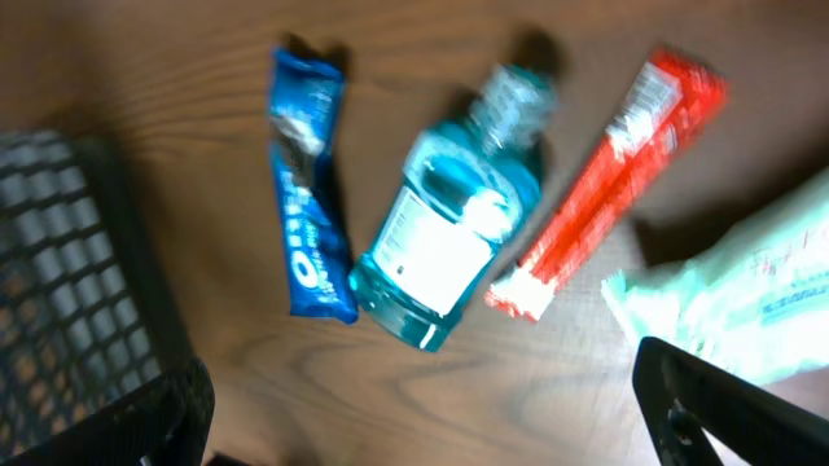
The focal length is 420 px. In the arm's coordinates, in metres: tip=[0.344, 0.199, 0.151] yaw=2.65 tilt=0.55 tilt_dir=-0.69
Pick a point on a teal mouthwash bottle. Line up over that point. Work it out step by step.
Teal mouthwash bottle: pixel (470, 189)
Spot straight below the gripper: (563, 218)
Offset right in the picture ≈ -0.042 m
Offset up in the picture ≈ 0.016 m
Picture right, in the arm's axes = (cos(yaw), sin(yaw)) = (cos(2.65), sin(2.65)) = (-0.882, 0.472)
Picture up, in the arm's axes = (-sin(yaw), cos(yaw)) = (-0.472, -0.882)
Move = offset right × picture right + offset up × picture up = -0.042 × (-0.882, 0.472) + 0.016 × (-0.472, -0.882) = (0.029, -0.034) m
Goal = tip + move = (0.344, 0.199) + (0.029, -0.034) = (0.373, 0.165) m
Distance to move = √(0.029² + (-0.034)²) = 0.045 m
Lined up before the move (within 0.02 m)? 0.045 ≥ 0.02, so no
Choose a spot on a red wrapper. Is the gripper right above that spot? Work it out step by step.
Red wrapper: pixel (675, 99)
Spot straight below the gripper: (563, 218)
Offset right in the picture ≈ 0.040 m
Offset up in the picture ≈ 0.061 m
Picture right, in the arm's axes = (cos(yaw), sin(yaw)) = (cos(2.65), sin(2.65)) = (-0.882, 0.472)
Picture up, in the arm's axes = (-sin(yaw), cos(yaw)) = (-0.472, -0.882)
Move = offset right × picture right + offset up × picture up = 0.040 × (-0.882, 0.472) + 0.061 × (-0.472, -0.882) = (-0.064, -0.035) m
Goal = tip + move = (0.344, 0.199) + (-0.064, -0.035) = (0.280, 0.164) m
Distance to move = √((-0.064)² + (-0.035)²) = 0.073 m
Lined up (within 0.02 m)? 0.073 ≥ 0.02, so no
